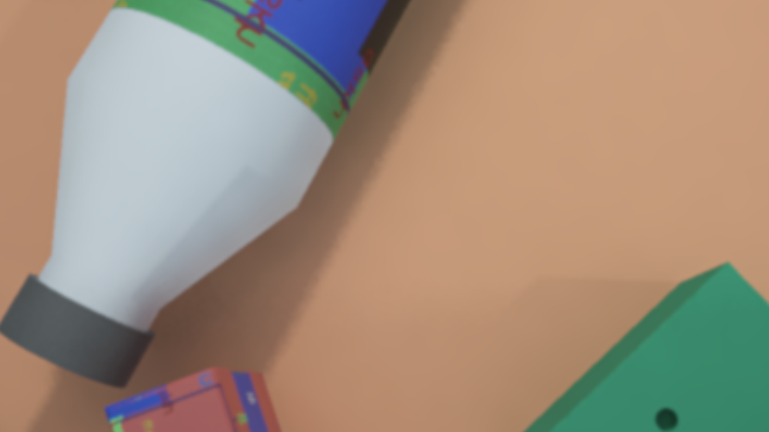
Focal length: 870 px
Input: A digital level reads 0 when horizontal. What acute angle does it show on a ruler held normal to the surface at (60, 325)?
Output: 83 degrees
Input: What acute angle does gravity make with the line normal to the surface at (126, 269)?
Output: 37 degrees
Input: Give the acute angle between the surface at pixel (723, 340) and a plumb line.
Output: 90 degrees
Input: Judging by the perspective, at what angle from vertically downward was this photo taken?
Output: 12 degrees
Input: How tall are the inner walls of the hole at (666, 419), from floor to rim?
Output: 5 millimeters
